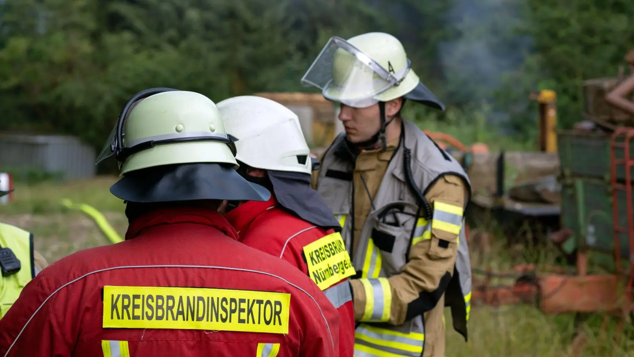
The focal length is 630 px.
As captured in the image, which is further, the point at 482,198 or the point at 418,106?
the point at 418,106

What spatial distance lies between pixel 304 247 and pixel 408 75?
52.4 inches

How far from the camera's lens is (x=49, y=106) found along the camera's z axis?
18.2 m

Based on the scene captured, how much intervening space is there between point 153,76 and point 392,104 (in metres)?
15.3

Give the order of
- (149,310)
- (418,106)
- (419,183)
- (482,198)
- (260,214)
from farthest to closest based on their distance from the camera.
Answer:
(418,106) → (482,198) → (419,183) → (260,214) → (149,310)

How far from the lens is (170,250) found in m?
1.46

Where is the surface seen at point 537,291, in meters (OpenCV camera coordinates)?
(1.75, 0.90, 5.03)

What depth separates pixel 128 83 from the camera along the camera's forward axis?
17156mm

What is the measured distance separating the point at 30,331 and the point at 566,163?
5273 millimetres

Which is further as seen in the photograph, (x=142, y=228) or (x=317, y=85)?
(x=317, y=85)

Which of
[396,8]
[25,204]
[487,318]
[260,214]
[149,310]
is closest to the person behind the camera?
[149,310]

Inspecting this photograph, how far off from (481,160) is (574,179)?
267 centimetres

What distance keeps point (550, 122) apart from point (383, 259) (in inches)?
276

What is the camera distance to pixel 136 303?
1.42m

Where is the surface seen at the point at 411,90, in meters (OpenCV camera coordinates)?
(0.45, -0.42, 3.04)

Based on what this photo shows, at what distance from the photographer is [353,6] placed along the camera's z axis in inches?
834

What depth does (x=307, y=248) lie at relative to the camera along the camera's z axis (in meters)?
2.14

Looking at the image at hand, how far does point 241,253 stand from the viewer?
59.6 inches

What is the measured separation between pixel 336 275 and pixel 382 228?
22.9 inches

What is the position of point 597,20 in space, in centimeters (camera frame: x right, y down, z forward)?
(583, -329, 1318)

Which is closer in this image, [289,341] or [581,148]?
[289,341]

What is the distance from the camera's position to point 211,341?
1.45 meters

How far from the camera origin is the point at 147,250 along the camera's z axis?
146 cm
